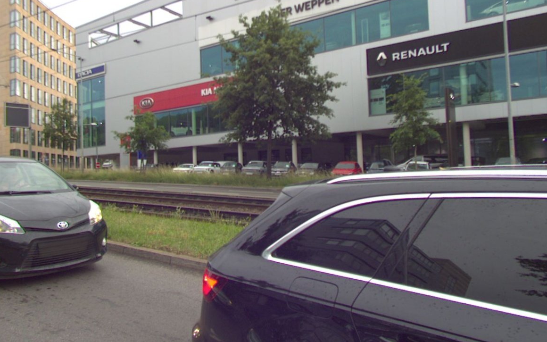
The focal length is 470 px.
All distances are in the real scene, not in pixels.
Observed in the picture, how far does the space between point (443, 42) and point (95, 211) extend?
32472mm

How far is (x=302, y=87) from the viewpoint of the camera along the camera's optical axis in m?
28.4

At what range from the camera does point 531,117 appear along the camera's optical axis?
37.9 metres

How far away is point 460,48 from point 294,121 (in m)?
12.7

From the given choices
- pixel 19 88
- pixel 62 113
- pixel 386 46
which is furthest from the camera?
pixel 19 88

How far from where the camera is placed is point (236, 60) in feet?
96.3

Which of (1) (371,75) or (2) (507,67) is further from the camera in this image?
(1) (371,75)

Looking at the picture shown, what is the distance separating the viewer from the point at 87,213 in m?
5.78

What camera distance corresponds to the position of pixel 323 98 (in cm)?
2981

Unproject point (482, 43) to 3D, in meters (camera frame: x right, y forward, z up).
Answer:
(13.86, 32.35, 8.30)

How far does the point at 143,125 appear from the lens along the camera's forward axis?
36.4 m

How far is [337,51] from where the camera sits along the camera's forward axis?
126 ft

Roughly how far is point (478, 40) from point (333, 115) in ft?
35.2

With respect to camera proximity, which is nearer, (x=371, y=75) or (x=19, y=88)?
(x=371, y=75)

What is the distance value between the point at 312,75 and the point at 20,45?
185 feet

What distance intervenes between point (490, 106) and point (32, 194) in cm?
3201

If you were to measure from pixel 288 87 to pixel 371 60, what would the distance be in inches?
329

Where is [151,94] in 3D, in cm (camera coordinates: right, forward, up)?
(-1363, 5109, 831)

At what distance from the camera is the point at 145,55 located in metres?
51.6

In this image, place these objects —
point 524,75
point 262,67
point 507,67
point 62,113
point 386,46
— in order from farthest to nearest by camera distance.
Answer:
point 62,113, point 386,46, point 524,75, point 262,67, point 507,67

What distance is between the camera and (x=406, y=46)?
116 feet

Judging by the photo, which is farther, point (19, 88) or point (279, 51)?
point (19, 88)

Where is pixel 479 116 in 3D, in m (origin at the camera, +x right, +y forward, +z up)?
(13.69, 32.67, 3.56)
